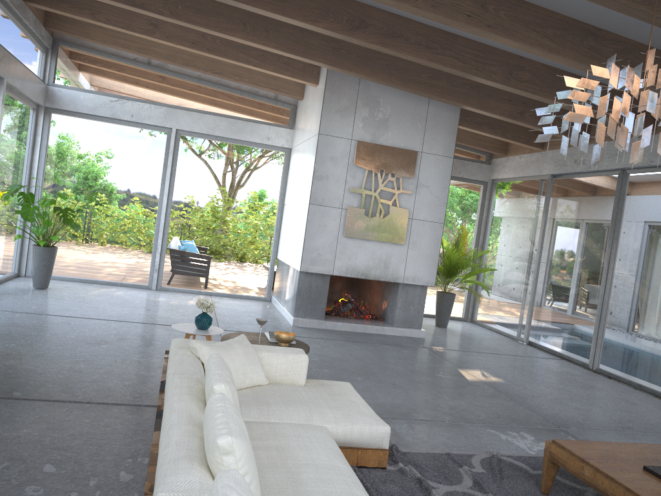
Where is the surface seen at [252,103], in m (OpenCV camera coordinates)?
(-1.33, -2.46, 9.71)

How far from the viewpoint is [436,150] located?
8.29 m

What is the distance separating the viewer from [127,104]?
30.1ft

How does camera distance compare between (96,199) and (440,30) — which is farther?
(96,199)

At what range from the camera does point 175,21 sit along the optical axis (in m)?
6.79

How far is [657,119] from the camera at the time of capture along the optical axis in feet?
8.69

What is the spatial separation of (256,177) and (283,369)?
6.19m

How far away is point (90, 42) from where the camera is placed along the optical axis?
29.7ft

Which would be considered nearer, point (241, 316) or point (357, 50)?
point (357, 50)

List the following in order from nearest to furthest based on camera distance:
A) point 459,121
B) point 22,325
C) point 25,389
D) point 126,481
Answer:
1. point 126,481
2. point 25,389
3. point 22,325
4. point 459,121

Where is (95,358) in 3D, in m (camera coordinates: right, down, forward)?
(-2.09, 0.98, 5.09)

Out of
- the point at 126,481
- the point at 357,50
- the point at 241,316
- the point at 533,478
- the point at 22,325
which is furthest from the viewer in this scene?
the point at 241,316

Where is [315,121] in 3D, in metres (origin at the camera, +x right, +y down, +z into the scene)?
(-0.21, -1.80, 8.14)

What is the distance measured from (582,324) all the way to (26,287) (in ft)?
25.9

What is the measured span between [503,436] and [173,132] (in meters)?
7.13

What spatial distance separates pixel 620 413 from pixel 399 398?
233 centimetres

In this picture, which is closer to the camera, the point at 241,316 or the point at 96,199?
the point at 241,316

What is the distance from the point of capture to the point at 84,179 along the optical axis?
9.17m

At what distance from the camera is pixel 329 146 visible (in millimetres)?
7909

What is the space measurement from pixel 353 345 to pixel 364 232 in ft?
5.53

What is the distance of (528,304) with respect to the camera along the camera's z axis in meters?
9.26

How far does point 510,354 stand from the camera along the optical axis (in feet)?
26.6

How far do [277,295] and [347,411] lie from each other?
6004 millimetres
